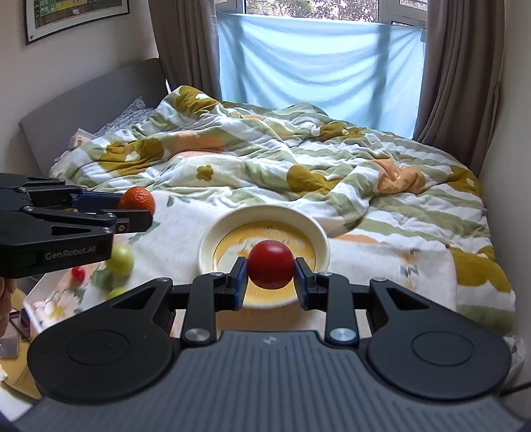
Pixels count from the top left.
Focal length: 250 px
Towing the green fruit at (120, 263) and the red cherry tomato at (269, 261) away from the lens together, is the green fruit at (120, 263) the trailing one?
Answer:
no
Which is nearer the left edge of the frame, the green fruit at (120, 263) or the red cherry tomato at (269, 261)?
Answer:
the green fruit
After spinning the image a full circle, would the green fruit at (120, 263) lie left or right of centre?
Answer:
left
